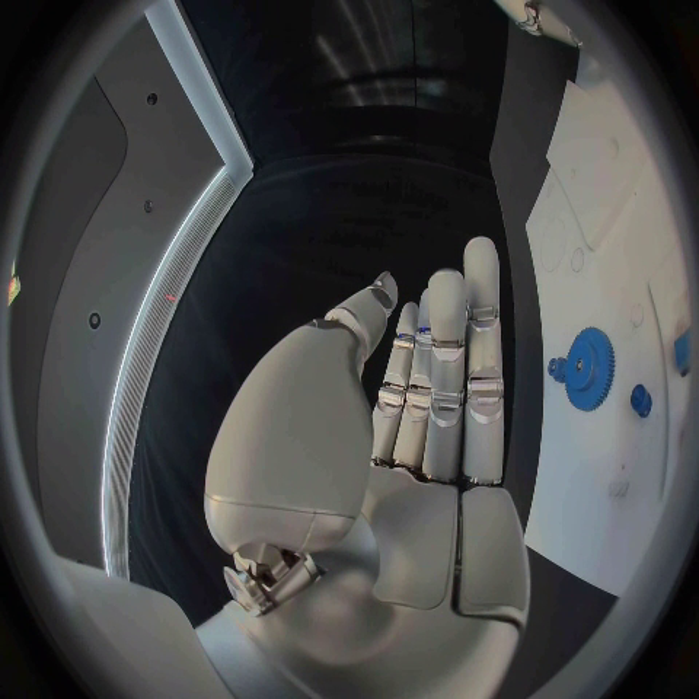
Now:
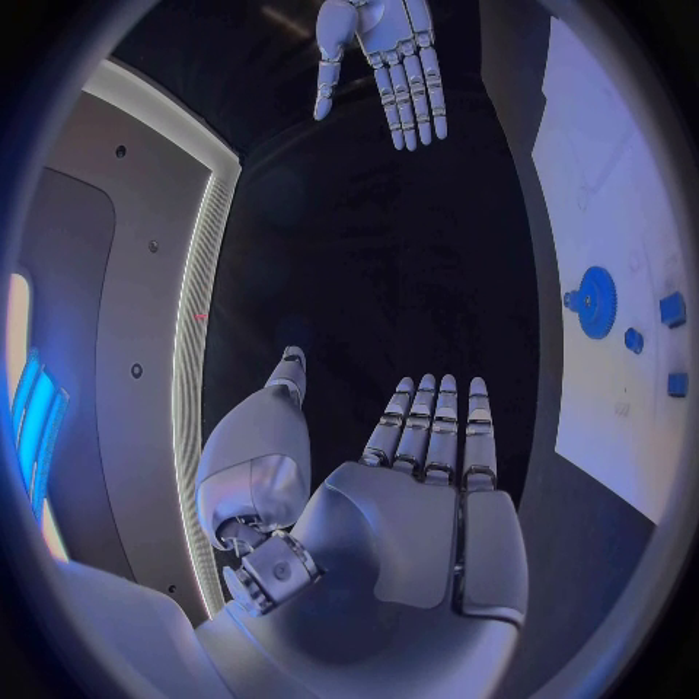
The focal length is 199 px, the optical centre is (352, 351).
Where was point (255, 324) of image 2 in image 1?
[220, 327]
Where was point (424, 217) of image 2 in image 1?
[407, 275]
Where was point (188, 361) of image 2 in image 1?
[147, 337]
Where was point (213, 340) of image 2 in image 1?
[176, 326]
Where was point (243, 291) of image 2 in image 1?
[218, 291]
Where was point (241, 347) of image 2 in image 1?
[200, 345]
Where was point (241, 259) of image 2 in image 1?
[225, 259]
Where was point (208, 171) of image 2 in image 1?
[222, 163]
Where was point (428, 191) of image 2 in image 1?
[417, 252]
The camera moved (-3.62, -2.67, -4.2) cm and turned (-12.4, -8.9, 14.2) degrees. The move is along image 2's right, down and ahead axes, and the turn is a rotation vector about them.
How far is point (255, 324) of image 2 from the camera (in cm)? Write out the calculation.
Same point in image 1: (220, 327)
Lens distortion: too large to triangulate
Estimated depth ~ 97.2 cm
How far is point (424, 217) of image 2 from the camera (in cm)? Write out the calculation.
Same point in image 1: (407, 275)
Lens distortion: too large to triangulate
Estimated depth ~ 62.8 cm
